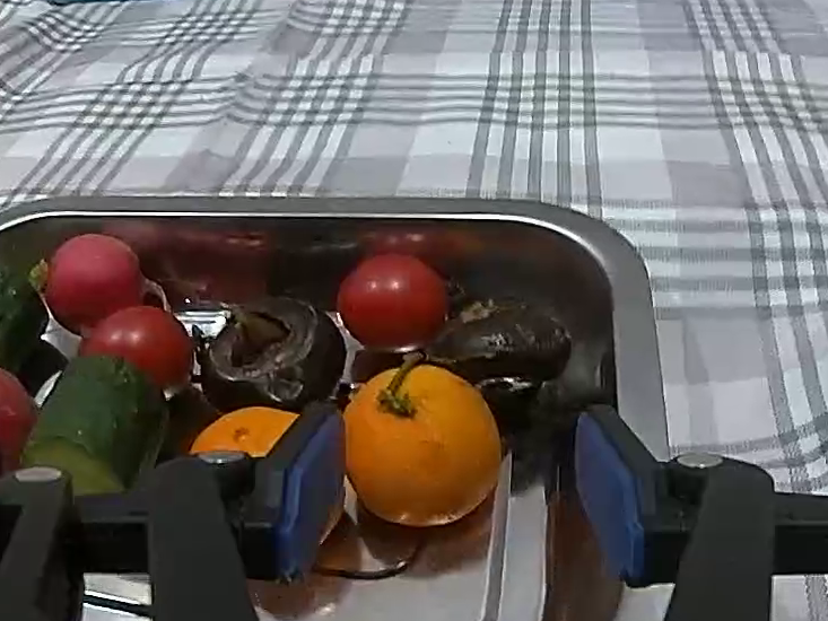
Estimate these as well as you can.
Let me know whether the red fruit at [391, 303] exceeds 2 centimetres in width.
yes
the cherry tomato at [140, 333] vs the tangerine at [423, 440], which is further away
the cherry tomato
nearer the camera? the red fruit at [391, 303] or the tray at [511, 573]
the tray
